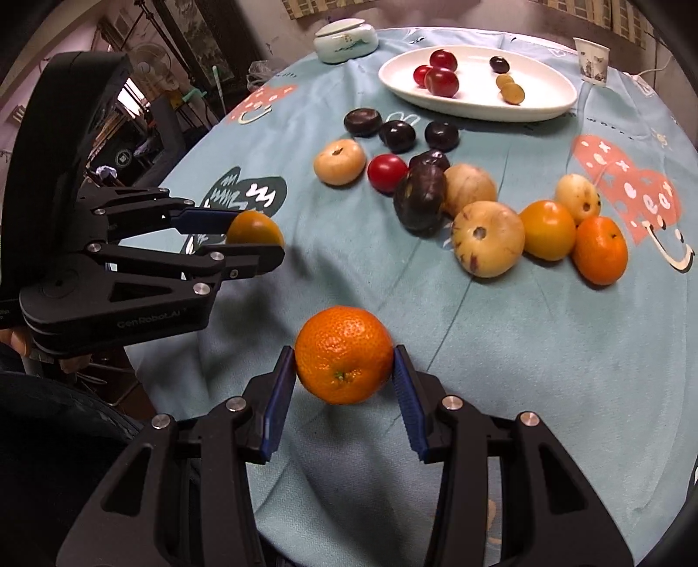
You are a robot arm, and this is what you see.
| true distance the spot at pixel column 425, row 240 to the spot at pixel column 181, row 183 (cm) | 38.6 |
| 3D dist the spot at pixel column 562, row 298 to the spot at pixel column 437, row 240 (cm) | 9.5 |
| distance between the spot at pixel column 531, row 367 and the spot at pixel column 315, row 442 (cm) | 12.7 |
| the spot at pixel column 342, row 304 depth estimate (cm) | 16.9 |
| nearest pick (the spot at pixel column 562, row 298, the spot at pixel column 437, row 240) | spot at pixel column 562, row 298 |
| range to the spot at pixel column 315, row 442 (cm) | 12.9 |
